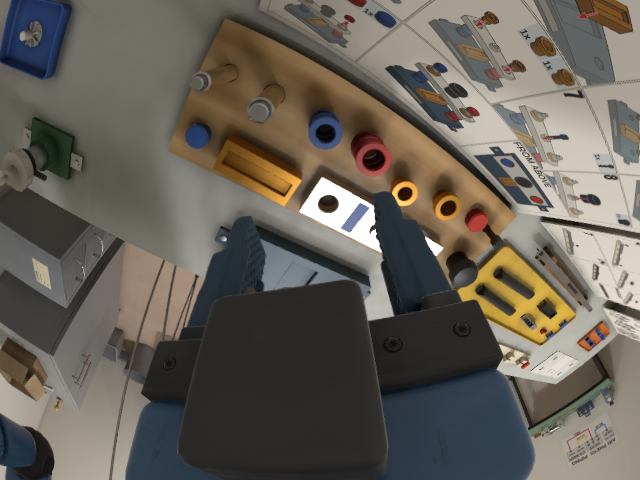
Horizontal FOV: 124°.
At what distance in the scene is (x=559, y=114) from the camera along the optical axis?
0.513 ft

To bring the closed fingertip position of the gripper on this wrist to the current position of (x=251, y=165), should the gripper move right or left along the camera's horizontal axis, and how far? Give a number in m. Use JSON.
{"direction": "left", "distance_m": 0.068}

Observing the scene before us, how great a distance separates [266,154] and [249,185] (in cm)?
3.7

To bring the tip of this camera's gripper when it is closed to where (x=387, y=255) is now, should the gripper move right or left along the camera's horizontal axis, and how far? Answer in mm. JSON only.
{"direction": "right", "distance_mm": 28}

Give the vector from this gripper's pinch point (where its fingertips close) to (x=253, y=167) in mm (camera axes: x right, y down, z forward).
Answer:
(-66, -67, 133)

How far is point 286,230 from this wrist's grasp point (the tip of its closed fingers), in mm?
224

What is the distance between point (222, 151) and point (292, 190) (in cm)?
8.3

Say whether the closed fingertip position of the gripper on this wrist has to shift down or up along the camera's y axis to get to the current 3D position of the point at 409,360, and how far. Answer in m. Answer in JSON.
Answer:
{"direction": "down", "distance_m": 0.035}

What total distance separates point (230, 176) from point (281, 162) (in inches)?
2.17

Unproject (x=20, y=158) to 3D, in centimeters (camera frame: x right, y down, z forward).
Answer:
(-35.3, -9.6, 20.8)

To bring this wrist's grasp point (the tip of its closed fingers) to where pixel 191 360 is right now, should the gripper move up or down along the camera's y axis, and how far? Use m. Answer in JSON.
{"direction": "down", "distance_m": 0.041}

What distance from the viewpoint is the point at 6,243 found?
606 millimetres

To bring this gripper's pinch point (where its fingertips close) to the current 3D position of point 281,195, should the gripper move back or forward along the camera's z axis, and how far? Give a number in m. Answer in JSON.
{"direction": "forward", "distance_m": 0.147}

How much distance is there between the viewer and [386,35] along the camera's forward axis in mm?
191

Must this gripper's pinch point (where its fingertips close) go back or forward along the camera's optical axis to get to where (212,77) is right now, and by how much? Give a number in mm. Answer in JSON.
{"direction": "forward", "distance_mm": 23}

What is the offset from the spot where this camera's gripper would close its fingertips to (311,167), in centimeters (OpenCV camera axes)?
(-0.7, -7.0, 15.2)

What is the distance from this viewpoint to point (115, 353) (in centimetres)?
190.5

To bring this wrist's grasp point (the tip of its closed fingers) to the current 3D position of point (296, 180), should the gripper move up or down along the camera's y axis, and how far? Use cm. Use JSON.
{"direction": "up", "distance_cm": 5.3}

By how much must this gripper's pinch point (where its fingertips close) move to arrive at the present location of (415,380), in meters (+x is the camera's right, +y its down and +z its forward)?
(0.023, 0.038, -0.101)

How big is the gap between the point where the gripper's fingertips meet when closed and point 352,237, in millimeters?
193
